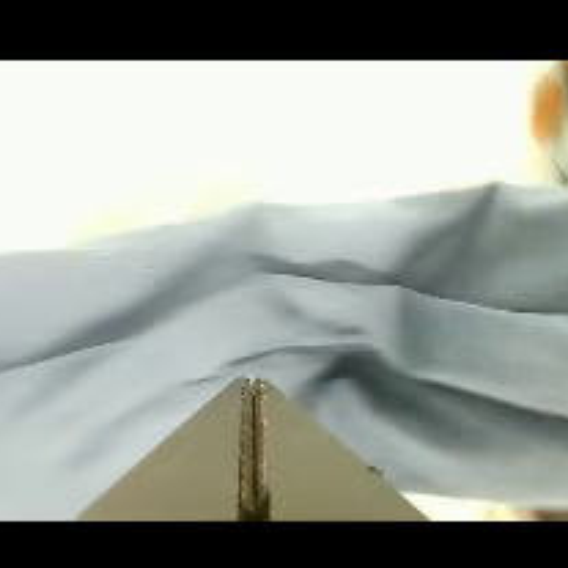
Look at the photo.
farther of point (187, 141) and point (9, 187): point (187, 141)
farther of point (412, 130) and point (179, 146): point (412, 130)
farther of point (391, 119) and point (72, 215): point (391, 119)
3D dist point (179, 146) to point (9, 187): 2.7 inches
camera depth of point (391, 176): 13.8 inches
